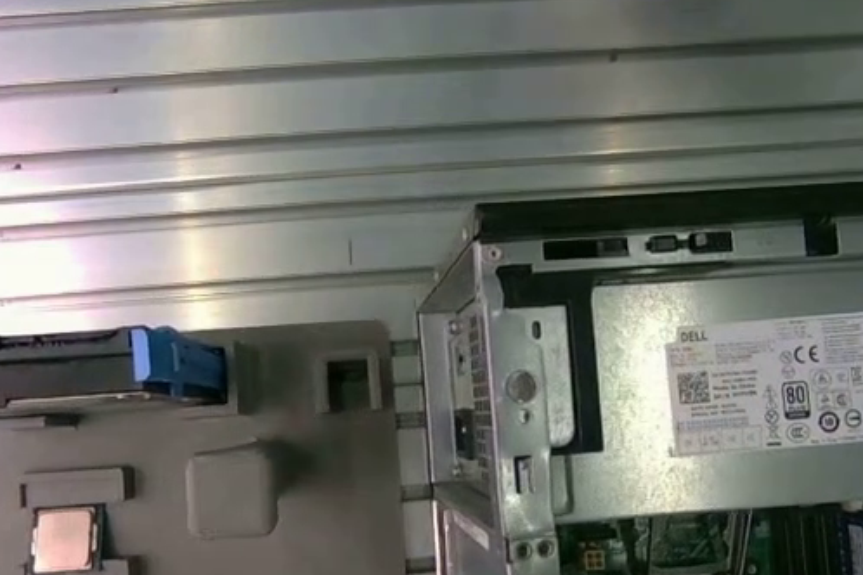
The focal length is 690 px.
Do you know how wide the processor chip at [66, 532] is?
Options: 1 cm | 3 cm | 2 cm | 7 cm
3 cm
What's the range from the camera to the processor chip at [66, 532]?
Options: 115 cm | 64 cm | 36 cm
36 cm
